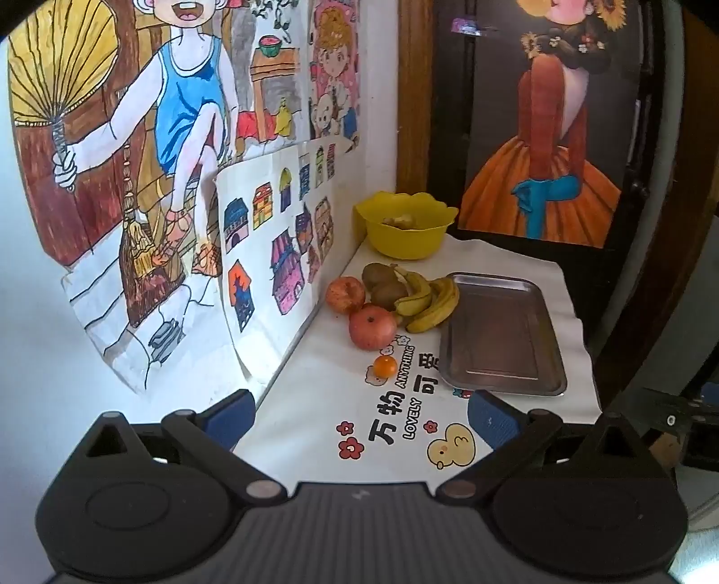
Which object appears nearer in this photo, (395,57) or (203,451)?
(203,451)

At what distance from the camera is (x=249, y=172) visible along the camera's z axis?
307 mm

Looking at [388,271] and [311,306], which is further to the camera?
[388,271]

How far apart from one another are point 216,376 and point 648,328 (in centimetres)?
123.4

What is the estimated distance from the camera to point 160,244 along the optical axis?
0.226m

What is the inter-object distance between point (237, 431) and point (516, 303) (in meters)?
0.610

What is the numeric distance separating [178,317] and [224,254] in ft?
0.266

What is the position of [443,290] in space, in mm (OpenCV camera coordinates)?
(142, -38, 570)

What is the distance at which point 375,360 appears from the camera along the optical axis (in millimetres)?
472

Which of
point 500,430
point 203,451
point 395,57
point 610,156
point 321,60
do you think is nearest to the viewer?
point 203,451

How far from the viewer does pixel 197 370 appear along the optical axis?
0.298 meters

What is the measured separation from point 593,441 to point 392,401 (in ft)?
1.265

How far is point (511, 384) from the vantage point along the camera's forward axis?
0.455 meters

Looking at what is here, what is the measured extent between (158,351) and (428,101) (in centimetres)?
72.7

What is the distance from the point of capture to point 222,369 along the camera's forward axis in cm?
34.0

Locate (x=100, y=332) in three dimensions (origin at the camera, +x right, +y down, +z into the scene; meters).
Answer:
(-0.179, 0.014, 0.175)

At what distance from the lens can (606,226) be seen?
960mm

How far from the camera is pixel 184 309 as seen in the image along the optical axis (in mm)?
268

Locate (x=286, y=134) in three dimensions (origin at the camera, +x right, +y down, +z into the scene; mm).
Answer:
(-96, -223, 367)

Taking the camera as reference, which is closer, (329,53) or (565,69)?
(329,53)

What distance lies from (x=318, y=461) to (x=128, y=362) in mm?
250

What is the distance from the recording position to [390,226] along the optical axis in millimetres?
651

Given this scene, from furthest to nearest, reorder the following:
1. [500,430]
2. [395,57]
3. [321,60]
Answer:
[395,57] → [321,60] → [500,430]
